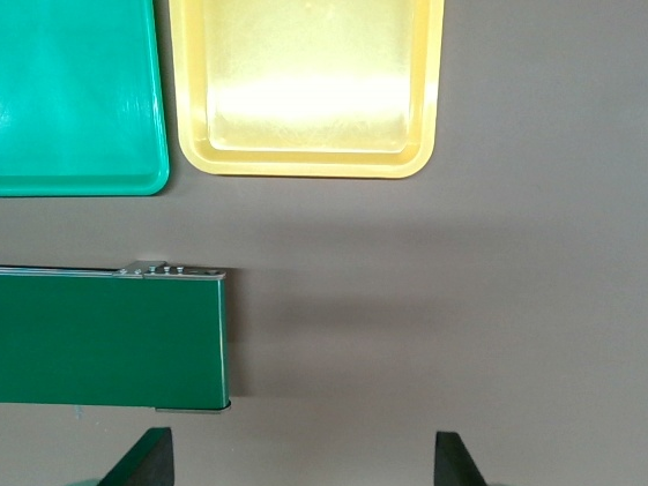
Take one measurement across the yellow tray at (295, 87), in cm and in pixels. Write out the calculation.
Actual span ≈ 26.4 cm
Edges: (176, 88), (437, 88)
Apparent span = 437 - 176 = 261 px
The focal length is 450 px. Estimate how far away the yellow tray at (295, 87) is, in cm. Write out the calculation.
Depth = focal length · actual span / apparent span = 450 · 26.4 / 261 = 45.5 cm
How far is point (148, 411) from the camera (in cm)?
57.6
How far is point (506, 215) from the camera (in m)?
0.505
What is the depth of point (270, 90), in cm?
47.2
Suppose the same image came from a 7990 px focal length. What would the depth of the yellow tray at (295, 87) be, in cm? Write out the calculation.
Depth = focal length · actual span / apparent span = 7990 · 26.4 / 261 = 808.2 cm
